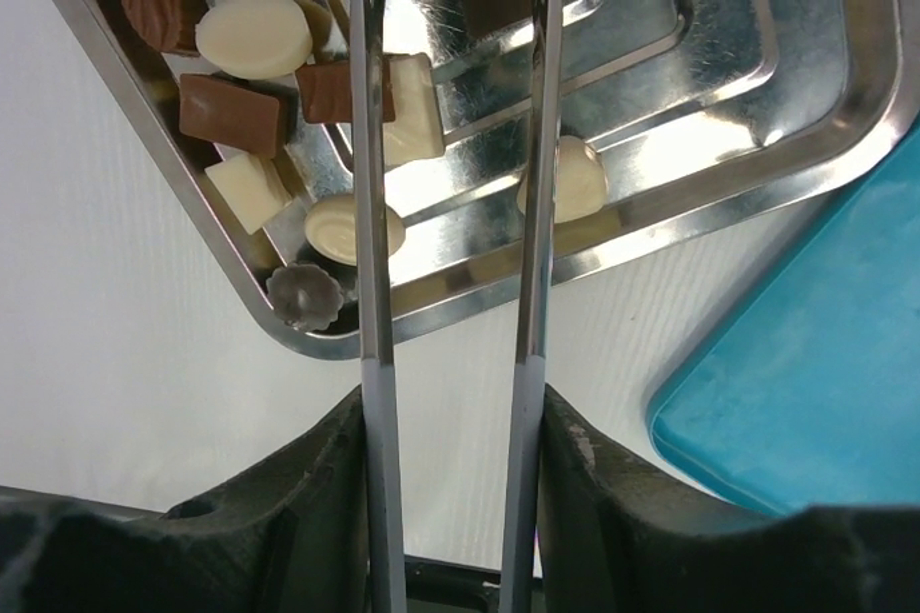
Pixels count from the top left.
Suppose the metal tray near <741, 100> moved straight down the image without any sideways drift. Would it end up in the right half of the frame? -> Yes
If the camera pans left, will the metal tray near <741, 100> drift toward the middle of the frame? -> No
